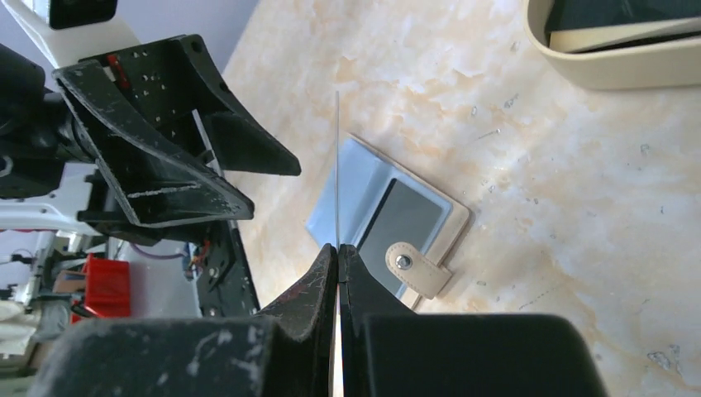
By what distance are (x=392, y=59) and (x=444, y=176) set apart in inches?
5.08

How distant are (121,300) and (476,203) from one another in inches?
29.93

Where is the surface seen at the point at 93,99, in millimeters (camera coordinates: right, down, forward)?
(-134, -53, 184)

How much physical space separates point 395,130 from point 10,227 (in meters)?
0.45

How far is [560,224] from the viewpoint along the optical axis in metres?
0.19

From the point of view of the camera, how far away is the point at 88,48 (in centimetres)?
21.0

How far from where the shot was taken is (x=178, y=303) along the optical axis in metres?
0.55

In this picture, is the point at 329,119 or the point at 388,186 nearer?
the point at 388,186

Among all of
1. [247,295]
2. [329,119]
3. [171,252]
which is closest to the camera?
[329,119]

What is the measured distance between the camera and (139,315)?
67.6 centimetres

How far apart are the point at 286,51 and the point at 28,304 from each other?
2813 mm

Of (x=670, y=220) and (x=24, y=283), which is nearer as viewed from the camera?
(x=670, y=220)

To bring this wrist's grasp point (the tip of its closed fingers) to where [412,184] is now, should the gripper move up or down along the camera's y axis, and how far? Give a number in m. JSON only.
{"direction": "up", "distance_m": 0.032}

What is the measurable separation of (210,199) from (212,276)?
286 mm

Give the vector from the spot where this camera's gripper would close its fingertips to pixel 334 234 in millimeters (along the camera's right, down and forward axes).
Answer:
(-11, 9, 170)

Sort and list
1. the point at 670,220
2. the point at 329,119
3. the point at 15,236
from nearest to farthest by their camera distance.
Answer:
the point at 670,220, the point at 329,119, the point at 15,236

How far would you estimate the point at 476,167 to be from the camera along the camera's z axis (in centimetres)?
23.6

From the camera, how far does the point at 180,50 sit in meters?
0.24

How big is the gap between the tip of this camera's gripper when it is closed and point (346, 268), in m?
0.04

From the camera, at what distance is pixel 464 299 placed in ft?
0.74

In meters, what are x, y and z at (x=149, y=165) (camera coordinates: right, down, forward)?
(-0.121, -0.022, 0.213)

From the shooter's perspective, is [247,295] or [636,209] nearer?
[636,209]

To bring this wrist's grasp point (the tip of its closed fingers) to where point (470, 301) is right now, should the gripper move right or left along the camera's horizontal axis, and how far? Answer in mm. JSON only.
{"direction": "right", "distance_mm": 78}

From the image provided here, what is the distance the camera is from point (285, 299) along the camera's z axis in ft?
0.29

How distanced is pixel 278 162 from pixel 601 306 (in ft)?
0.69

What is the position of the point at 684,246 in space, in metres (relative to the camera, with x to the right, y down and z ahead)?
(0.147, 0.020, 0.155)

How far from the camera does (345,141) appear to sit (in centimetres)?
32.9
